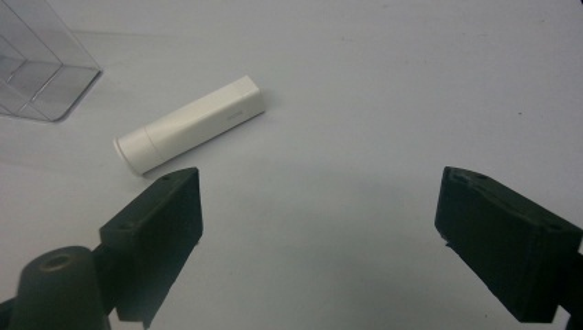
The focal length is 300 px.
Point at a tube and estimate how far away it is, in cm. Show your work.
Location: (191, 124)
Opposite edges: (124, 159), (260, 91)
Size in the image = sqrt((260 - 124)**2 + (159 - 91)**2) = 152 px
True size ~ 8.5 cm
Depth = focal length * true size / size in the image = 300 * 8.5 / 152 = 16.8 cm
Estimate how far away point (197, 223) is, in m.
0.095
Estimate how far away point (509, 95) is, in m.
0.180
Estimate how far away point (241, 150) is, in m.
0.182
